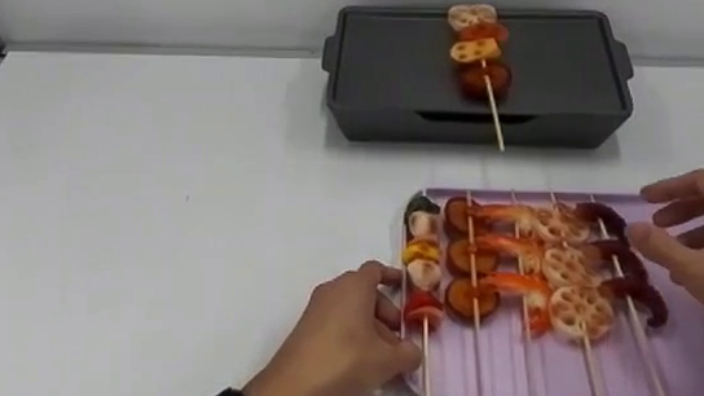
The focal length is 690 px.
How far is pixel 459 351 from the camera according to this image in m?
0.602

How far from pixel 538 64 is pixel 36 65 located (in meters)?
0.628

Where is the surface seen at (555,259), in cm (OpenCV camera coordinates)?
(18.5, 5.5, 63.4)

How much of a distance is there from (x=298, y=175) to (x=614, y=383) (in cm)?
35.5

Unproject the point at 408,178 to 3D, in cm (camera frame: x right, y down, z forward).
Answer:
(6.0, -2.2, 72.9)

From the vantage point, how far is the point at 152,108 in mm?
806

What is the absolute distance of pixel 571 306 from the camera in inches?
23.87

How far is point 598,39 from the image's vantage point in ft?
2.499

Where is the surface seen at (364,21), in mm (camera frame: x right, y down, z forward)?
(15, -205, 783)

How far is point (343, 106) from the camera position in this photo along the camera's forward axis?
2.312 ft

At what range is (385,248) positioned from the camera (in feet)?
2.191

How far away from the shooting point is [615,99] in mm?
697

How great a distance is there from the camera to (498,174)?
2.392ft

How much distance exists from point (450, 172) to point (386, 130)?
8.1cm

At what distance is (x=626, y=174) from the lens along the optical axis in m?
0.723
